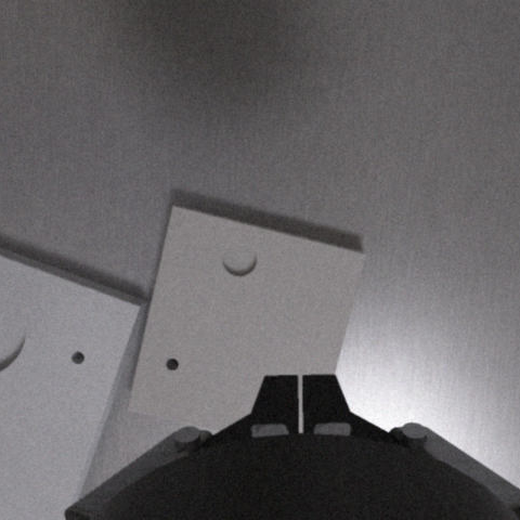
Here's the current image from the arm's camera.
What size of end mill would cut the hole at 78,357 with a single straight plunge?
0.6 cm.
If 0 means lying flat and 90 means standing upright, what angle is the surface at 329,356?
0 deg.
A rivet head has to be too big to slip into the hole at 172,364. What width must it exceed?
0.6 cm.
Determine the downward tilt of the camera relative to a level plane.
83 deg.
